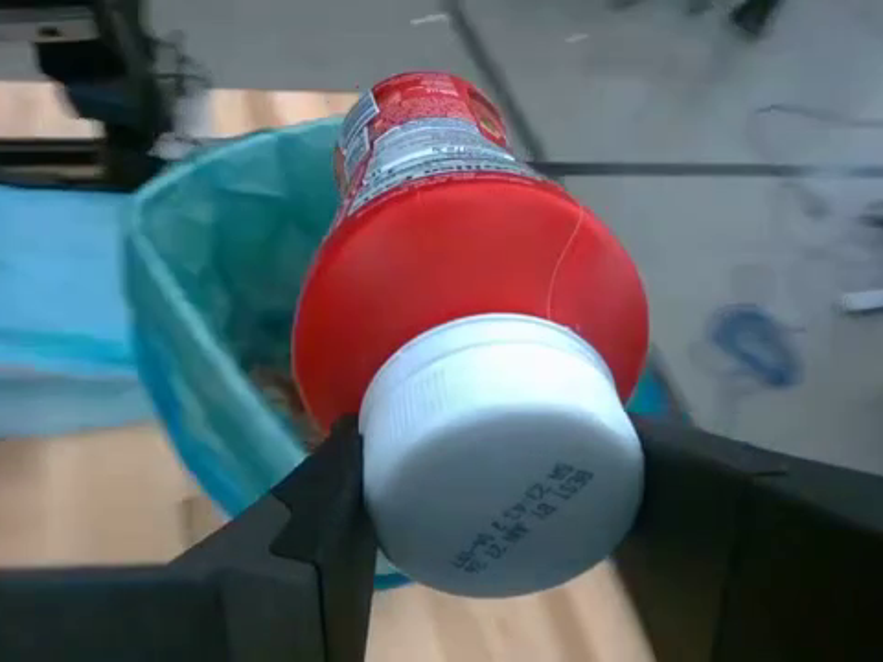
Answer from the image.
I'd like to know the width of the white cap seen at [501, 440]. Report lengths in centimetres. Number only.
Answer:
3.7
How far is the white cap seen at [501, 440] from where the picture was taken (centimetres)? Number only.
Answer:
7.6
